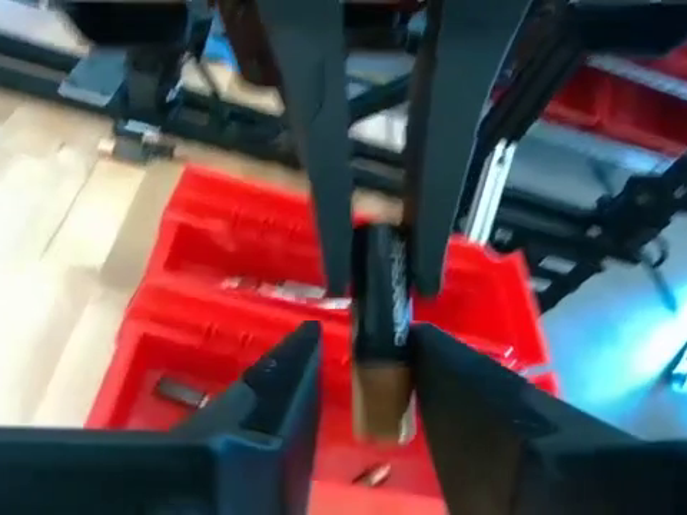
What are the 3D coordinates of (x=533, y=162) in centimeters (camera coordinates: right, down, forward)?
(90.6, -45.7, 229.6)

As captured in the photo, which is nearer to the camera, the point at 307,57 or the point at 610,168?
the point at 307,57

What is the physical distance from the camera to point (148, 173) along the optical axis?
44.8 cm

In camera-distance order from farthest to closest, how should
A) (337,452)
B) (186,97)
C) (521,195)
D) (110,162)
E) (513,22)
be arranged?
(521,195)
(186,97)
(110,162)
(337,452)
(513,22)

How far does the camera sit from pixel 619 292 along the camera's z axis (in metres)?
2.00

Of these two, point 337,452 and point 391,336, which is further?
point 337,452

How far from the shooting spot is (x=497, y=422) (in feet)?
0.21

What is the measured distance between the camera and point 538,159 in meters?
2.34

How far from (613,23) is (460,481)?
146 mm

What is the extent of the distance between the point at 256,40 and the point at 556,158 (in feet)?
8.47

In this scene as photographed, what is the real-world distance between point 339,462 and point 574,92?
230.6cm

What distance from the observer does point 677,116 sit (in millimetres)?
2287

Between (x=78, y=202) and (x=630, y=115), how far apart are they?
2.46 metres

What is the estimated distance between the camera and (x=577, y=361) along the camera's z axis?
5.468 feet

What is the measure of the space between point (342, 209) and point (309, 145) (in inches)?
0.63

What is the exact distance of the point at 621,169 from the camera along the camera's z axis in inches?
101.76

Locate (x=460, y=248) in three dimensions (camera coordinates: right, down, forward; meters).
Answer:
(0.096, -0.008, 0.392)

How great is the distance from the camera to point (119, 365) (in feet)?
0.91

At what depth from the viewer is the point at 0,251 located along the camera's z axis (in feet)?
1.13

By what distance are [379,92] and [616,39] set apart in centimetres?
32.1

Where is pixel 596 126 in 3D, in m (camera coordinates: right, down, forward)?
(1.138, -0.593, 2.176)

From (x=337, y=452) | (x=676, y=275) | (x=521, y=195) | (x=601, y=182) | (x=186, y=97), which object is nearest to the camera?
(x=337, y=452)

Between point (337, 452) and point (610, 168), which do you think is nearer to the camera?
point (337, 452)
